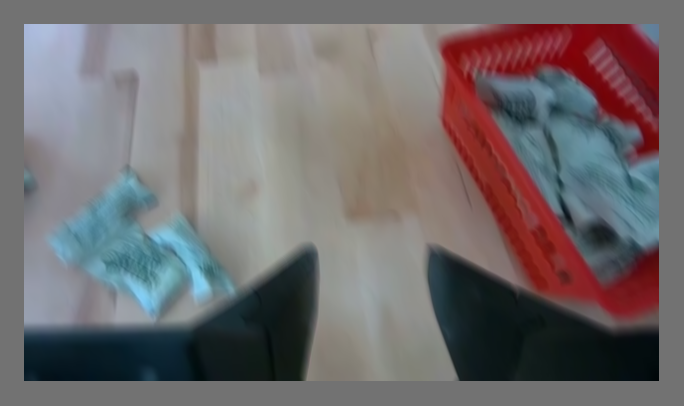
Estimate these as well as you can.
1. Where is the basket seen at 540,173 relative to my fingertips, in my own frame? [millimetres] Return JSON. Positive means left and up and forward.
{"left_mm": -91, "up_mm": 15, "forward_mm": 64}
